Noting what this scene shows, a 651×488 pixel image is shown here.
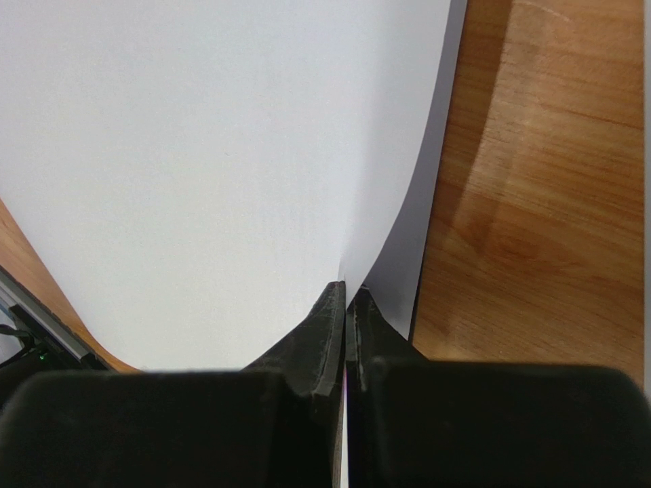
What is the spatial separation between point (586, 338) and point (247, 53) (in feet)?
0.41

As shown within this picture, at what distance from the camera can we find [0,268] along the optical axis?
1.782 feet

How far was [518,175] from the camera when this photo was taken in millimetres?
102

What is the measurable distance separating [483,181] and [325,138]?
5.0 centimetres

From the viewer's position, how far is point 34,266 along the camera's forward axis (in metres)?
0.42

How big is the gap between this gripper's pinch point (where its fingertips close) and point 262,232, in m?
0.04

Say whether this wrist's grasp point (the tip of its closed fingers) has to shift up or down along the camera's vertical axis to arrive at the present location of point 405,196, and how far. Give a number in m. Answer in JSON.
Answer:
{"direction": "up", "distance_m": 0.030}

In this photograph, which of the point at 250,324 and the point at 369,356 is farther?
the point at 250,324

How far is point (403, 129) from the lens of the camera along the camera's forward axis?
11.6cm

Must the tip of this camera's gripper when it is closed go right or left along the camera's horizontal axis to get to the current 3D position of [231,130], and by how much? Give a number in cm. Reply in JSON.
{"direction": "left", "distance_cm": 3.9}

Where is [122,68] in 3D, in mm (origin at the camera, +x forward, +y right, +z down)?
(175, -80, -69)

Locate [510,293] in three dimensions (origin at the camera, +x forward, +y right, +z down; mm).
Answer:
(117, 51, 14)

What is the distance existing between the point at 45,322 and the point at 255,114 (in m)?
0.45

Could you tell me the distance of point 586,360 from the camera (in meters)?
0.11

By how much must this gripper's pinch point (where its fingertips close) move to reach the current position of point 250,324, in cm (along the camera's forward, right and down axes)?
(5.4, -4.1, 2.1)

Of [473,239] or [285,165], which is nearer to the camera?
[473,239]

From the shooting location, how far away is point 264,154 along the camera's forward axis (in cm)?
15.1

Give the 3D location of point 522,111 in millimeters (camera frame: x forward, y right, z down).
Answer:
(96, 44, -30)

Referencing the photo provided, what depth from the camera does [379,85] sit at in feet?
0.38

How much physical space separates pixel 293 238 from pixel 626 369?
0.356ft

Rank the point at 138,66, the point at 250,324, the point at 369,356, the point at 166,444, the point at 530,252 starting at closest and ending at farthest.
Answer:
the point at 166,444 → the point at 369,356 → the point at 530,252 → the point at 138,66 → the point at 250,324

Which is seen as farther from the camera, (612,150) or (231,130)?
(231,130)

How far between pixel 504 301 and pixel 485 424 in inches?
3.80

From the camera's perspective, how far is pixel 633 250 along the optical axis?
9.3cm

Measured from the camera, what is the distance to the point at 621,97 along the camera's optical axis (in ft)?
0.27

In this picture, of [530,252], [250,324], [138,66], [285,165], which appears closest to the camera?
[530,252]

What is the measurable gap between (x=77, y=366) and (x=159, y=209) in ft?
1.09
